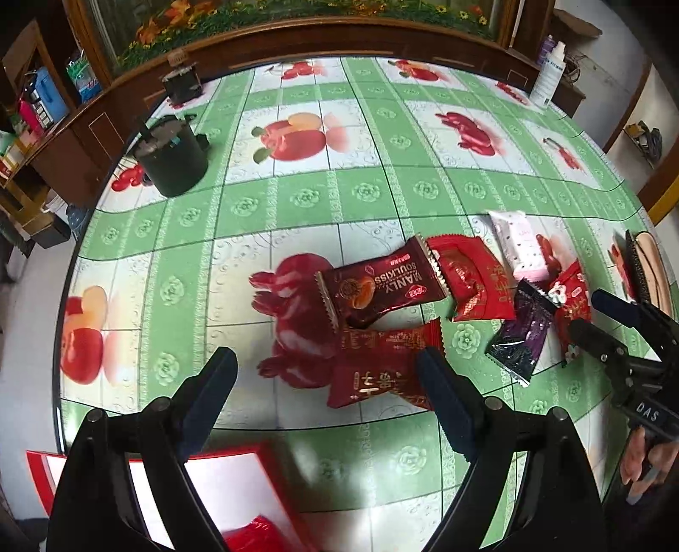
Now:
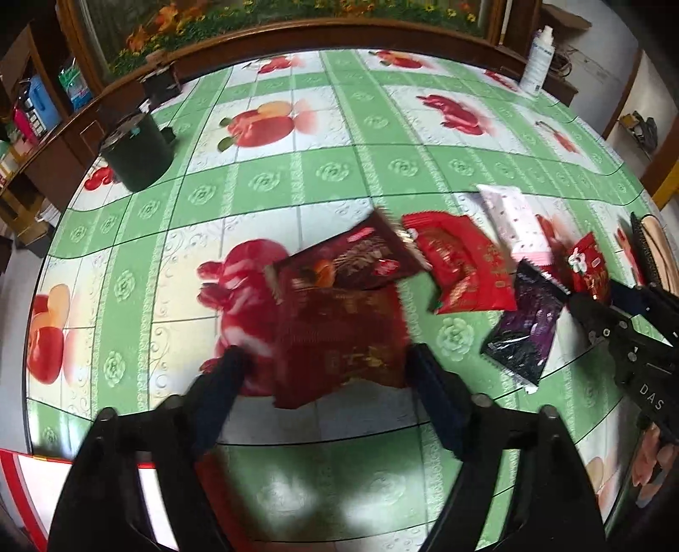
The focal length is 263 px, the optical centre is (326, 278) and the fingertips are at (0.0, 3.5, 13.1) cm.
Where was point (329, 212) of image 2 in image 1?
[365, 230]
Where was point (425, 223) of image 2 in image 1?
[445, 245]
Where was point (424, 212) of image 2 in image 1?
[444, 234]
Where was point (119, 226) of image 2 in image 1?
[158, 232]
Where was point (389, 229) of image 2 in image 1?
[422, 258]
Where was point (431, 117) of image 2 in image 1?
[449, 137]
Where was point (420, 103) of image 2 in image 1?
[439, 121]
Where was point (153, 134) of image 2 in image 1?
[191, 143]
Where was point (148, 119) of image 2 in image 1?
[186, 128]
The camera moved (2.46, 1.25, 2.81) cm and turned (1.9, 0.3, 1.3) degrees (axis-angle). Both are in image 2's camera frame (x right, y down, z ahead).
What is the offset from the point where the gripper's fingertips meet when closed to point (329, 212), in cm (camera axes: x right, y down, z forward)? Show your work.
In image 1: (365, 230)
Lens distortion: small
With the camera's turn undone = (365, 230) rotated by (-1.9, -0.3, -1.3) degrees = (362, 238)
Parallax in x = 362 − 329 = 33 px
Pixels from centre = 362 − 326 = 36 px
Depth = (focal length × move right − pixels from centre × move ahead) / parallax = (263 × 2.46 − 36 × 2.81) / 33 = (646.98 − 101.16) / 33 = 545.82 / 33 = 16.5 cm
Right of the camera = (x − centre x) × depth / focal length = (329 − 326) × 16.5 / 263 = 0.2 cm
Down from the camera = (y − centre y) × depth / focal length = (212 − 278) × 16.5 / 263 = -4.1 cm
Offset = (right, down, depth) − fingertips = (0.2, -4.1, 16.5) − (0.0, 3.5, 13.1) = (0.2, -7.6, 3.4) cm
Between the fingers? no
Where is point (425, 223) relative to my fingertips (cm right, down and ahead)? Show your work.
In image 1: (445, 245)
Lens distortion: small
With the camera's turn undone = (445, 245) rotated by (-1.9, -0.3, -1.3) degrees = (442, 251)
Parallax in y = 251 − 223 = 28 px
Pixels from centre = 251 − 278 = -27 px
Depth = (focal length × move down − pixels from centre × move ahead) / parallax = (263 × 1.25 − (-27) × 2.81) / 28 = (328.75 − (-75.87)) / 28 = 404.62 / 28 = 14.5 cm
Right of the camera ≈ 5.9 cm
Down from the camera ≈ -3.2 cm
Offset = (right, down, depth) − fingertips = (5.9, -3.2, 14.5) − (0.0, 3.5, 13.1) = (5.9, -6.7, 1.4) cm
Between the fingers? no
